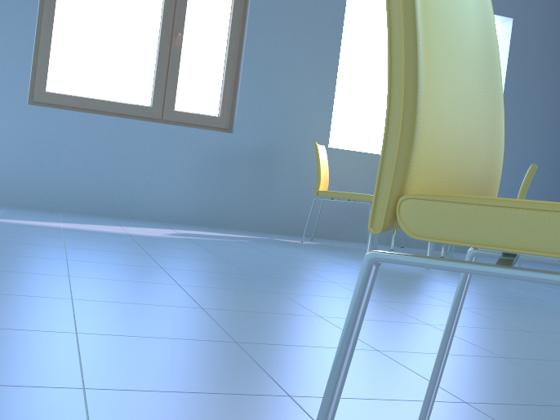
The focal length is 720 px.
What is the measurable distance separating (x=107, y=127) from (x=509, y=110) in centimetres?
329

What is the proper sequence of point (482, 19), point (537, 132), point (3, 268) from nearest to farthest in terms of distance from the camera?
point (482, 19)
point (3, 268)
point (537, 132)

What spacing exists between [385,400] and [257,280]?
56.3 inches

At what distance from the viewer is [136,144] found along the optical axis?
5.16 meters

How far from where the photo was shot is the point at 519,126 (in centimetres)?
611

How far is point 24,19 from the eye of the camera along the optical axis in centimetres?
488

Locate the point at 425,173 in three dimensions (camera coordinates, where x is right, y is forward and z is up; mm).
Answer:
(147, 734, 37)

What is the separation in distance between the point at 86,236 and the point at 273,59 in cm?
243

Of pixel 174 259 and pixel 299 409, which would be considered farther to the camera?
pixel 174 259

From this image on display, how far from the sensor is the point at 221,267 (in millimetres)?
3014

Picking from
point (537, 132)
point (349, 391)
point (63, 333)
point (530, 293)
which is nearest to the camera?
point (349, 391)

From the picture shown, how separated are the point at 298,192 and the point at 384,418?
437 centimetres

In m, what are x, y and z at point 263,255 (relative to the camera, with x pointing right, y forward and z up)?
(-0.09, 3.72, -0.23)

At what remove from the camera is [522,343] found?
6.88ft

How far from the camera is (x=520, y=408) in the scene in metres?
1.39

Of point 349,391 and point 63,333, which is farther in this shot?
point 63,333

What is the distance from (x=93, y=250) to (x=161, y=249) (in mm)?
455

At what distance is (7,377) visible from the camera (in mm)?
1171

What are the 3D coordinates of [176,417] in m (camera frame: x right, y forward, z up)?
(-0.15, 1.08, -0.31)

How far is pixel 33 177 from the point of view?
4967 millimetres

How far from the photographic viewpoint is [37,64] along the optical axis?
4.99 metres

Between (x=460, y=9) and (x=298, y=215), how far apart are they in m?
4.72

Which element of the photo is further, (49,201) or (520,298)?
(49,201)
